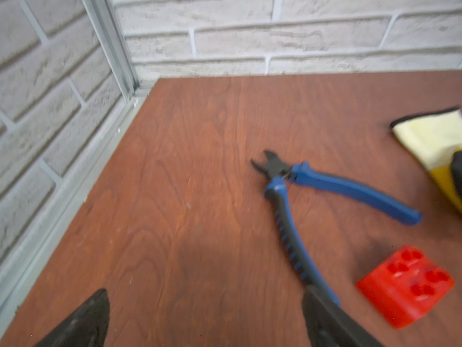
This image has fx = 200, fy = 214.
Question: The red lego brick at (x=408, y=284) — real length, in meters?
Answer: I'd say 0.05 m.

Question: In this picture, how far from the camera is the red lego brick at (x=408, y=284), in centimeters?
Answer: Estimated at 13 cm.

